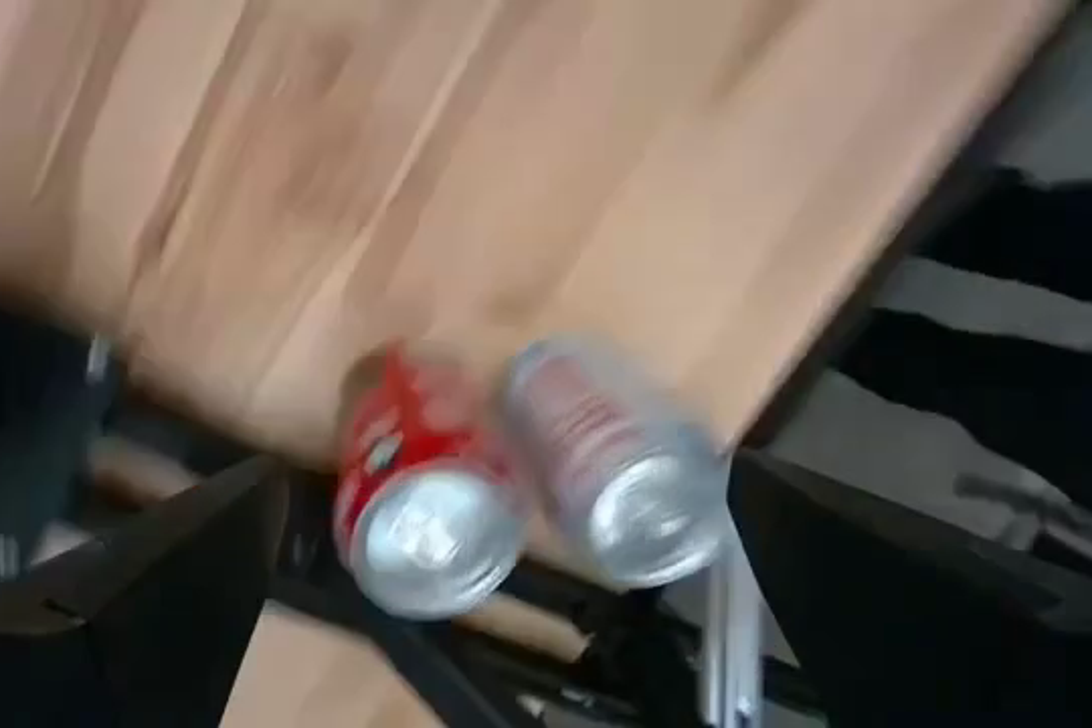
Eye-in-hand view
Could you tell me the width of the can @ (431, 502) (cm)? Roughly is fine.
6 centimeters
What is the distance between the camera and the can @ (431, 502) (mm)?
206 millimeters
